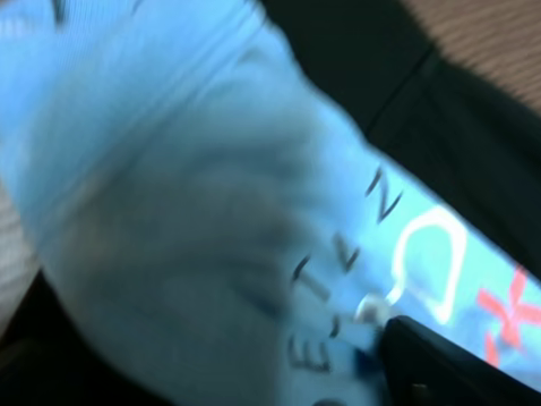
Q1. From the tips of the fingers, how far is it to the black garment located at 507,169? Give it in cm. Answer in JSON.
A1. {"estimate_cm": 13.1}

